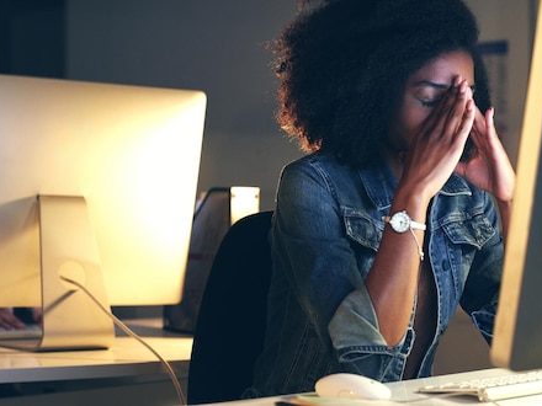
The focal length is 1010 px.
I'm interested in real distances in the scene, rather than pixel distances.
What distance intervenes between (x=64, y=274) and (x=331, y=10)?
0.66 m

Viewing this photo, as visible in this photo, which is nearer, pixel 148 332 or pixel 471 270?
pixel 471 270

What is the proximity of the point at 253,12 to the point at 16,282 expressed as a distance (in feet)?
4.45

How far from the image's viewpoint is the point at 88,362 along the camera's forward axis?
1.72 metres

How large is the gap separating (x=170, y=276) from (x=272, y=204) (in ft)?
2.33

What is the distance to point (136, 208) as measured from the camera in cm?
186

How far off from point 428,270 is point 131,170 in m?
0.57

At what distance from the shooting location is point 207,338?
161 centimetres

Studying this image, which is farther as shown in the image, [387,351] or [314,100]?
[314,100]

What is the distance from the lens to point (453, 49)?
166 centimetres

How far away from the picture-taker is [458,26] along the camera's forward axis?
1.69 meters

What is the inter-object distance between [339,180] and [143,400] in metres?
0.62

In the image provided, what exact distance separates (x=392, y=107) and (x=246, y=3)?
1384 millimetres

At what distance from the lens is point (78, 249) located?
1813 mm

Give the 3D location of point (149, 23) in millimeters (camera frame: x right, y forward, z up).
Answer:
(-403, 3391, 596)

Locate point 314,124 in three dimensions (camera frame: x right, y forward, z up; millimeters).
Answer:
(75, 1732, 134)

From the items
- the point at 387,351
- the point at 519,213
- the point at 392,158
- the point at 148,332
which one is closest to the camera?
the point at 519,213

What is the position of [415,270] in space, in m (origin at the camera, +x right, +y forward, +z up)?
(0.21, 1.49, -0.10)

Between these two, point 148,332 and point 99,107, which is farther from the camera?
point 148,332

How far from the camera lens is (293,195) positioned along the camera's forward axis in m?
1.55

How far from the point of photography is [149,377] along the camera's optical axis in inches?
80.1

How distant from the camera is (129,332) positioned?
1777 mm

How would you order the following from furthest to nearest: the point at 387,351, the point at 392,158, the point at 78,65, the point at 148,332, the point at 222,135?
1. the point at 78,65
2. the point at 222,135
3. the point at 148,332
4. the point at 392,158
5. the point at 387,351
